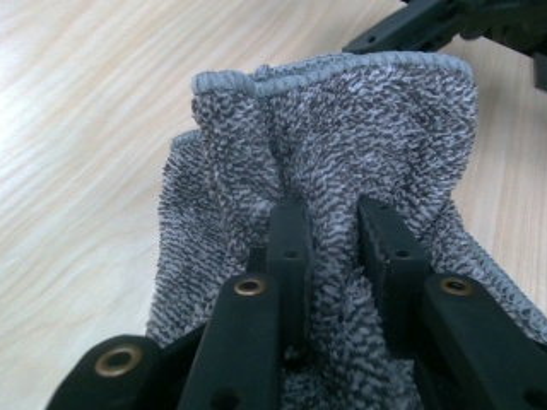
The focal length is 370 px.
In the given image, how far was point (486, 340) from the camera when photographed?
5.4cm

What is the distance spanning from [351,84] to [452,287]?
0.181 ft

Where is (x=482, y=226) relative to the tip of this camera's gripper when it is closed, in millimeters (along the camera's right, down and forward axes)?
(90, 3, 69)

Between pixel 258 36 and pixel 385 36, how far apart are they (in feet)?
0.423

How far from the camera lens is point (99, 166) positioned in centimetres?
16.7

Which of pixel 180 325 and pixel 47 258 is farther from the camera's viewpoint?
pixel 47 258

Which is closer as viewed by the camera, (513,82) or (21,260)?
(21,260)

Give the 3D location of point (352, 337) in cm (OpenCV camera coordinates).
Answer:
(1.7, 2.8, 7.7)

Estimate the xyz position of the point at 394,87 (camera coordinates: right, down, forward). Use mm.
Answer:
(31, -30, 94)

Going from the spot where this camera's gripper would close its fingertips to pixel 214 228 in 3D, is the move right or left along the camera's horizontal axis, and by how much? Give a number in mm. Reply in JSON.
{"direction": "left", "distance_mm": 33}

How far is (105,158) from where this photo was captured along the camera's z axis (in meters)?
0.169

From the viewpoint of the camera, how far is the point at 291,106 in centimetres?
9.6

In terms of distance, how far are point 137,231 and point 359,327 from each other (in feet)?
0.346

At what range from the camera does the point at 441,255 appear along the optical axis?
96 millimetres

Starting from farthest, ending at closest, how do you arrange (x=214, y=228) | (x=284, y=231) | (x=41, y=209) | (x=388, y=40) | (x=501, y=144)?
(x=501, y=144)
(x=41, y=209)
(x=388, y=40)
(x=214, y=228)
(x=284, y=231)

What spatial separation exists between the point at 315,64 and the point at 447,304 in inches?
2.66

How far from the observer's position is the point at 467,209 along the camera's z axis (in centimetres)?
18.6

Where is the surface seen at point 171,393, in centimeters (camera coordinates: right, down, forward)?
(-1.7, 3.1, 6.2)

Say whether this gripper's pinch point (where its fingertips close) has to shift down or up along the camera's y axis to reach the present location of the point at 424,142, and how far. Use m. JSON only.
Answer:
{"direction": "up", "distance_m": 0.024}

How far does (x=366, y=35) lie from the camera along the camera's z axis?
5.24 inches

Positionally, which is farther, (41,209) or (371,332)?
(41,209)

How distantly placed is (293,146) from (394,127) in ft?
0.089

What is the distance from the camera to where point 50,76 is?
0.625ft

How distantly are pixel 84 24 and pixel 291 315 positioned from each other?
21.9 cm

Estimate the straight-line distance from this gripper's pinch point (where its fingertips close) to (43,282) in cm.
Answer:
10.3

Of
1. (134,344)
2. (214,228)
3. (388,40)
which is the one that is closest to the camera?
(134,344)

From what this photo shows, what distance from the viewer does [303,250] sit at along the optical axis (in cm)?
7.6
